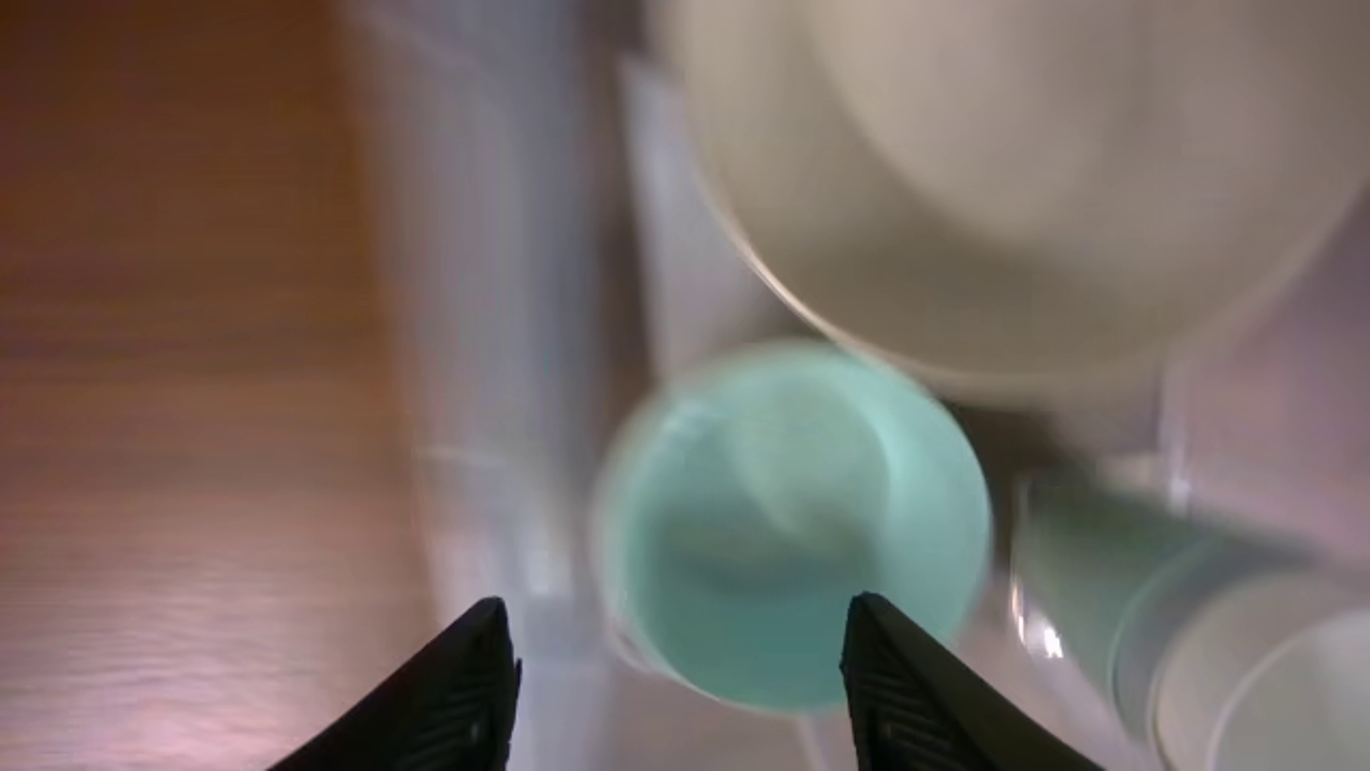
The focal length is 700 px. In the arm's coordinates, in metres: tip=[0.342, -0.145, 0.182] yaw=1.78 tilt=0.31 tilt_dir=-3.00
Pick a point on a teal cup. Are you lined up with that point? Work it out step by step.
Teal cup: at (793, 500)
Spot straight below the gripper: (674, 402)
Error right in the image ≈ 0.050 m
Error up in the image ≈ -0.041 m
Image right, in the arm's axes = (cos(yaw), sin(yaw)) = (cos(1.78), sin(1.78)) = (-0.208, 0.978)
Image up, in the arm's axes = (-sin(yaw), cos(yaw)) = (-0.978, -0.208)
Move = error right · image right + error up · image up = 0.050 · (-0.208, 0.978) + (-0.041) · (-0.978, -0.208) = (0.030, 0.057) m
New position = tip + move = (0.342, -0.145) + (0.030, 0.057) = (0.372, -0.088) m
Distance to move = √(0.030² + 0.057²) = 0.064 m
Lined up (within 0.02 m)? 0.064 ≥ 0.02, so no
